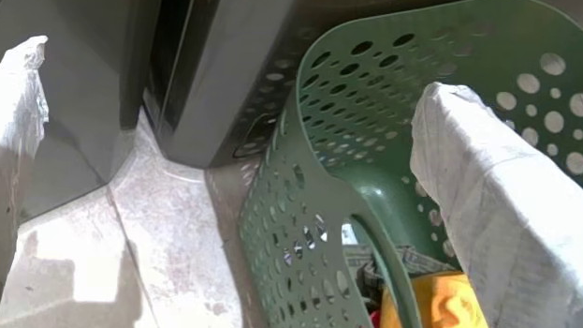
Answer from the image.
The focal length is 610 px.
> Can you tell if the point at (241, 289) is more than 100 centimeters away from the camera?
nope
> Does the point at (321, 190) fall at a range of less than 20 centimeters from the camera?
nope
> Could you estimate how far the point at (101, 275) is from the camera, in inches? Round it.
The camera sees the point at (101, 275) at a depth of 24 inches.
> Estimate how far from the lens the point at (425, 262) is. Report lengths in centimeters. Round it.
From where the picture was taken, the point at (425, 262) is about 67 centimeters away.
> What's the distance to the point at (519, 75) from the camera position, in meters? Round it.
From where the picture was taken, the point at (519, 75) is about 0.55 meters away.
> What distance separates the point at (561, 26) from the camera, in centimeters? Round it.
The point at (561, 26) appears at a camera distance of 51 centimeters.
